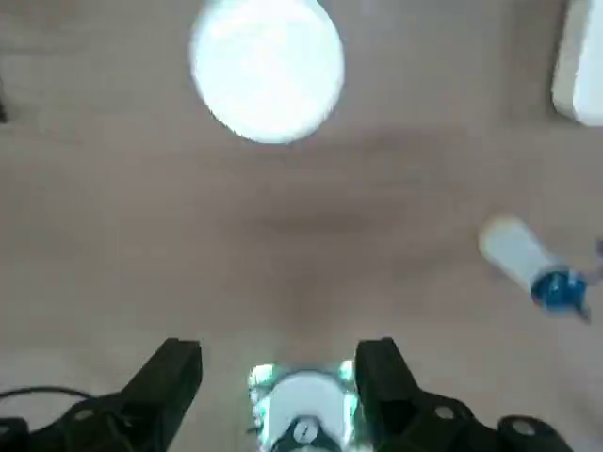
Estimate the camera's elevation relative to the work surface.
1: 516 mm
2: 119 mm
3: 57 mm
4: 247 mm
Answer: 1
